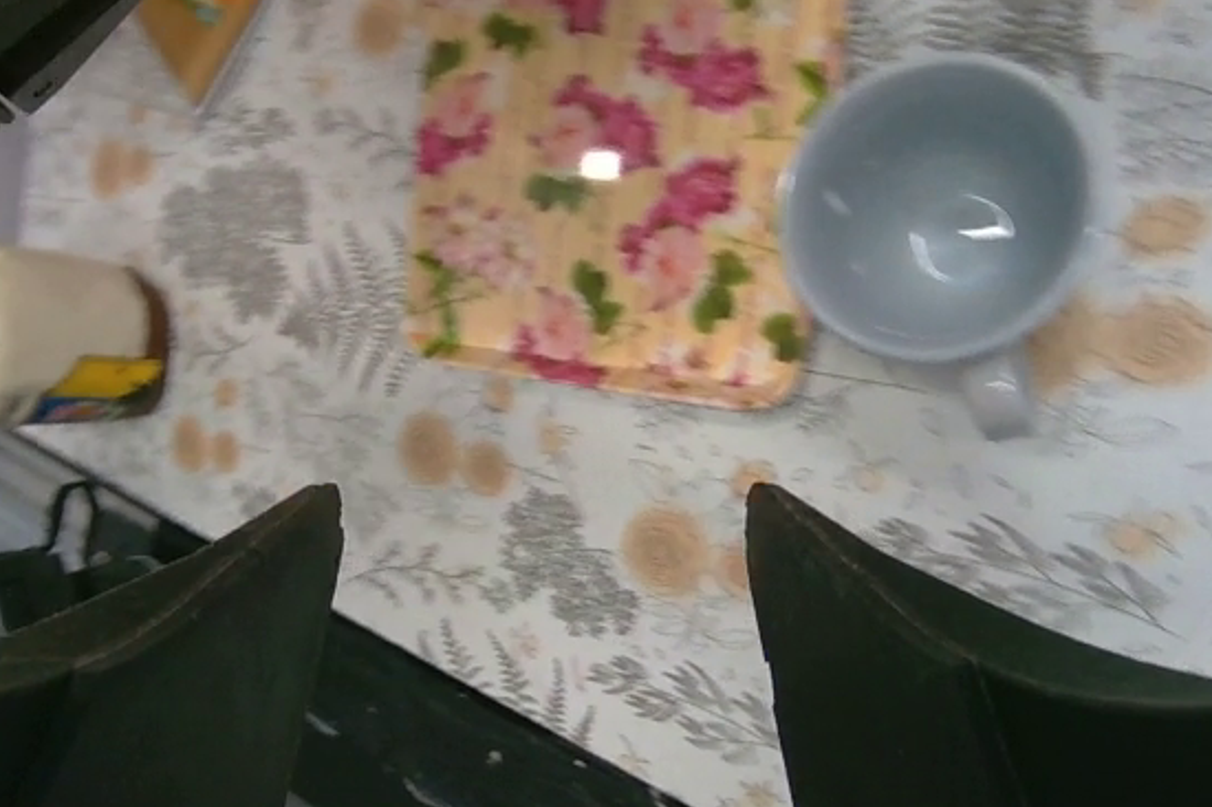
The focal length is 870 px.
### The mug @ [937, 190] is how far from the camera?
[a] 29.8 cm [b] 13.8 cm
a

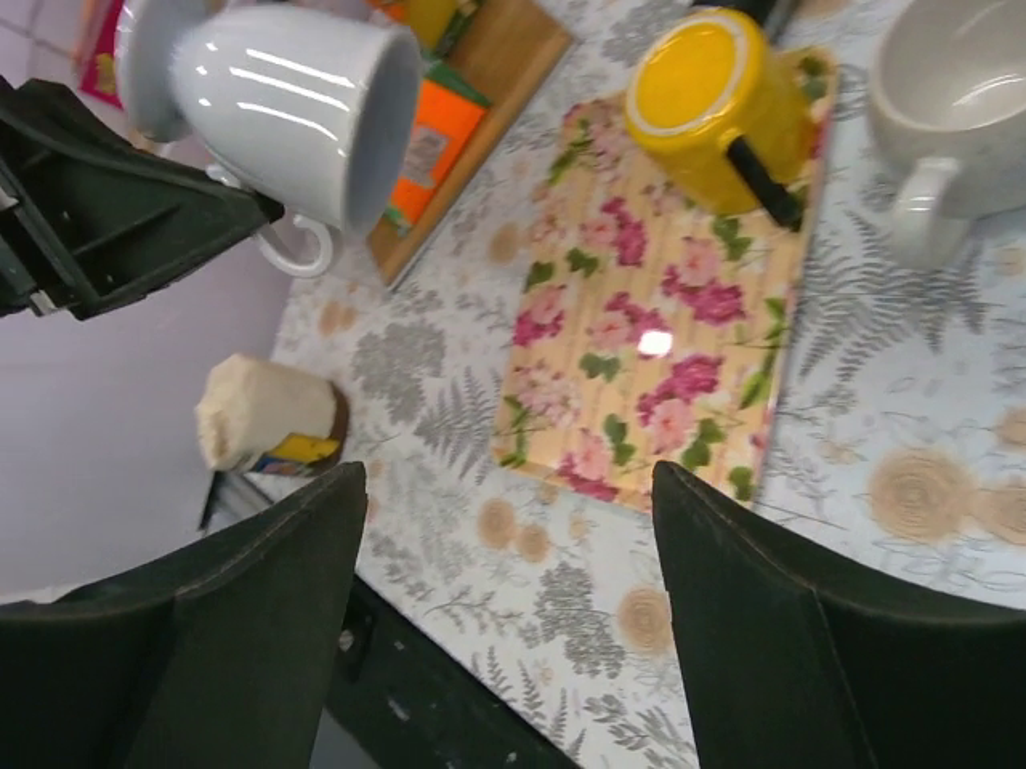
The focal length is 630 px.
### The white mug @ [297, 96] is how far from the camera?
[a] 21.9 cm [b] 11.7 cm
a

